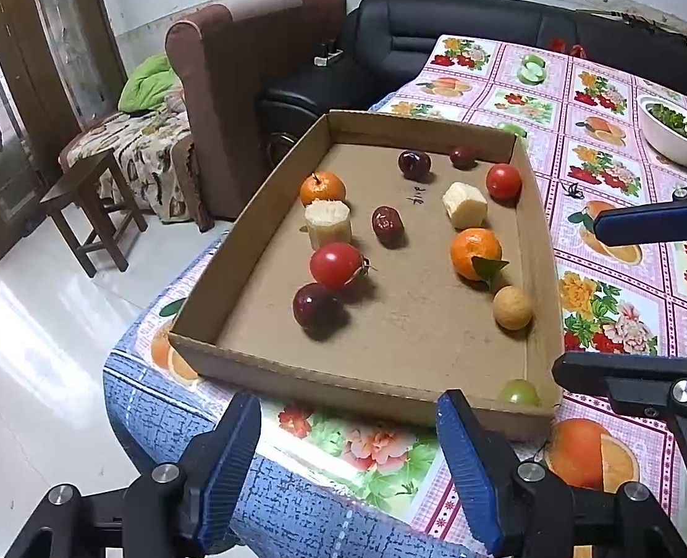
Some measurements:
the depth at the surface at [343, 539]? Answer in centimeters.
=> 14.6
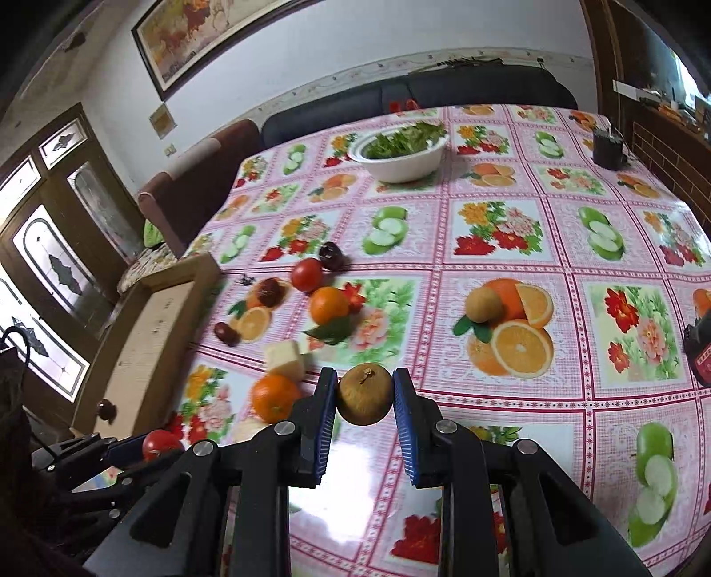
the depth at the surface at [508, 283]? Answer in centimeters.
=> 20.4
